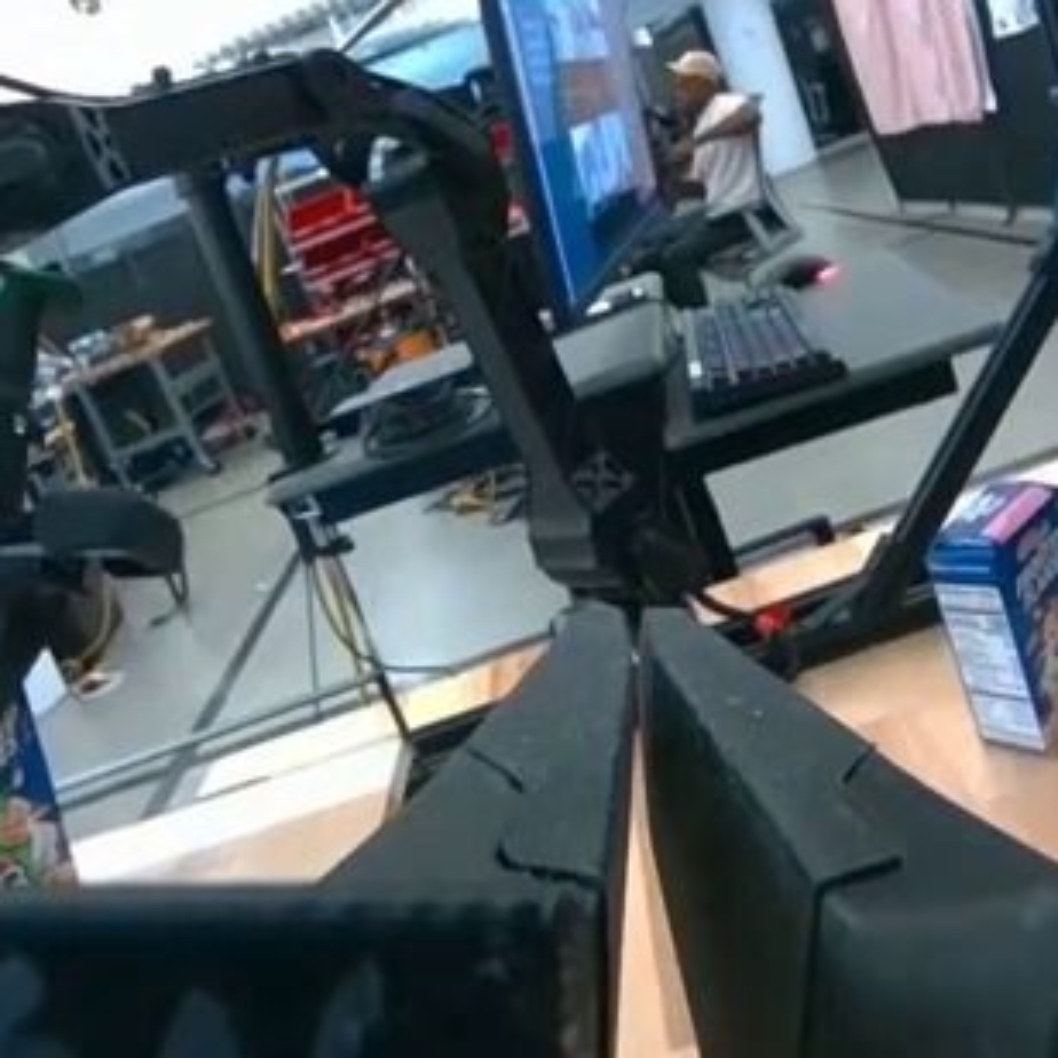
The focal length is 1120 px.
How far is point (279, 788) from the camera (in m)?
0.524
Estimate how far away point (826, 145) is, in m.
4.881
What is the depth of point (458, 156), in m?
0.630
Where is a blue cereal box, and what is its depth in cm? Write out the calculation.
Position in the image: (1008, 568)
Endpoints: (984, 485), (1055, 750)
Apparent size = sqrt((1055 - 984)^2 + (750 - 485)^2) = 274 px
True size: about 14.0 cm
Depth = focal length * true size / apparent size = 1120 * 14.0 / 274 = 57.2 cm
